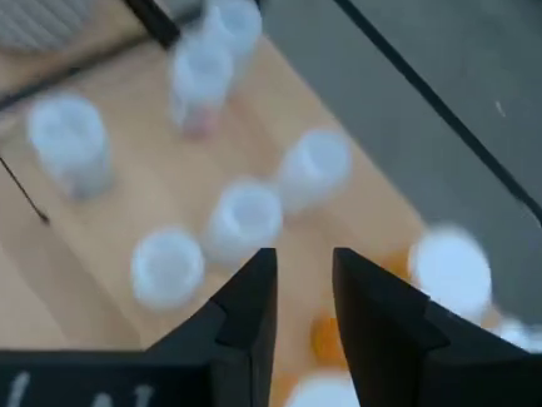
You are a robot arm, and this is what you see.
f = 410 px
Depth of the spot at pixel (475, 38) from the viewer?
About 74 in from the camera.
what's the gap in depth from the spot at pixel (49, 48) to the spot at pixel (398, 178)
About 43 in further away.
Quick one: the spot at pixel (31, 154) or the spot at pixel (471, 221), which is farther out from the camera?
The spot at pixel (471, 221) is the more distant one.
